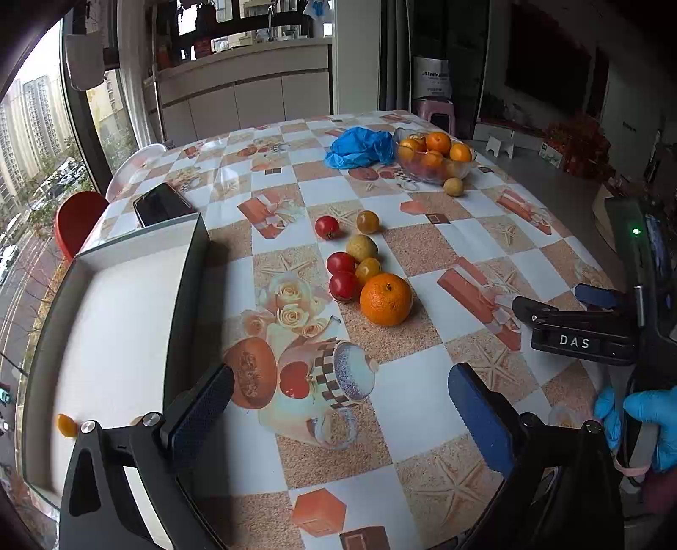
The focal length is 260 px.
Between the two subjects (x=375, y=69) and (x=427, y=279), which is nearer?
(x=427, y=279)

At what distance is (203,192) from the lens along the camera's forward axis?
13.18 inches

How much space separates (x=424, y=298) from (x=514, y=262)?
12.7cm

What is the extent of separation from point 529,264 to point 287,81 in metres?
1.61

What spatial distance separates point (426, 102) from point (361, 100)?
44.3 centimetres

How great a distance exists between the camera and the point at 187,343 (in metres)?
0.17

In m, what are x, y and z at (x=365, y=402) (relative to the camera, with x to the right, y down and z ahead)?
(0.015, 0.072, 0.154)

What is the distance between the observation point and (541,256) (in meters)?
0.24

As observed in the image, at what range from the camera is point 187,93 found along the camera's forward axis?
39.47 inches

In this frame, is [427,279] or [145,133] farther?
[145,133]

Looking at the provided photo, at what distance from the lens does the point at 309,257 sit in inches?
9.32

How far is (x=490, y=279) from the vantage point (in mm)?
220

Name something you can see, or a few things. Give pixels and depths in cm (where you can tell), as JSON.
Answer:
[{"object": "white tray", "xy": [186, 270], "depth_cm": 18.5}, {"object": "small orange fruit", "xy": [66, 424]}, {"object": "blue crumpled glove", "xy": [359, 146], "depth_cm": 34.8}, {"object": "red chair", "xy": [75, 219]}, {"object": "black phone", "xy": [162, 203], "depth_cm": 30.9}]

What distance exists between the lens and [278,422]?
0.478 ft

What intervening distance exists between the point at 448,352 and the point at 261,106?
5.471 ft

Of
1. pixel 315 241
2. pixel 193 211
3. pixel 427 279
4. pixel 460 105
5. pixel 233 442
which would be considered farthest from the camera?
pixel 460 105

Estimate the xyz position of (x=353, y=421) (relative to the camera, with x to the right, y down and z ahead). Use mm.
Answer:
(8, 81, 146)

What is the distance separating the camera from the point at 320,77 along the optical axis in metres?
1.20
